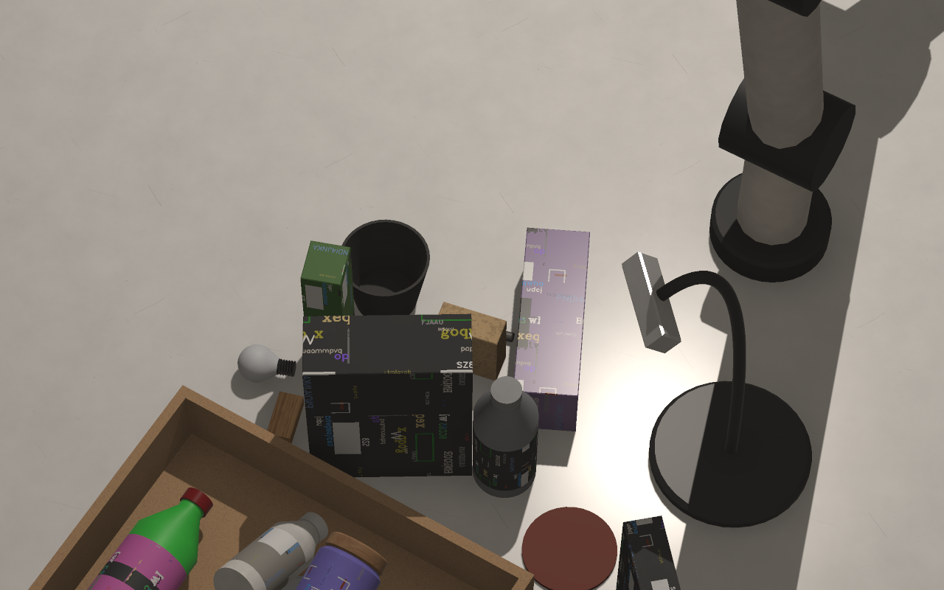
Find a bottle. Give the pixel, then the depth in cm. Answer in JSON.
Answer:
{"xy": [273, 556], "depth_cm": 269.7}

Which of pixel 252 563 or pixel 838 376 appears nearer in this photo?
pixel 252 563

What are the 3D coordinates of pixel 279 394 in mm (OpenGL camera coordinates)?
(-193, -100, -2871)

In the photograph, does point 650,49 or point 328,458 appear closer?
point 328,458

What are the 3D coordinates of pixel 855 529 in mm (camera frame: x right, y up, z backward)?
(376, -231, -2811)

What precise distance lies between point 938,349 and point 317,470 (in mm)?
655

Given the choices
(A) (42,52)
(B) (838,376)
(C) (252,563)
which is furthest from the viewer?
(A) (42,52)

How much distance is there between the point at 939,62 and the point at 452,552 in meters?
0.816

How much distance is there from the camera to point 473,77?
309.7 cm

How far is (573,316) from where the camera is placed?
112.36 inches

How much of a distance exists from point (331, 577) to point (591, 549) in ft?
0.938

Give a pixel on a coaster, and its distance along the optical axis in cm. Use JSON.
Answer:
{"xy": [569, 549], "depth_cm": 279.4}

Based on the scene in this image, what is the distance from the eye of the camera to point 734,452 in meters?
2.832

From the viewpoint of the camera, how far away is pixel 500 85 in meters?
3.092

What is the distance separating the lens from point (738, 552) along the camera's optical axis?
9.178 ft

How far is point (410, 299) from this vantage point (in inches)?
113.93

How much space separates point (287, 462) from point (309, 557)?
0.106 m

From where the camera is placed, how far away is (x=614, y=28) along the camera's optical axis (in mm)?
3133

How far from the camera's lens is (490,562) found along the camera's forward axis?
8.883 ft
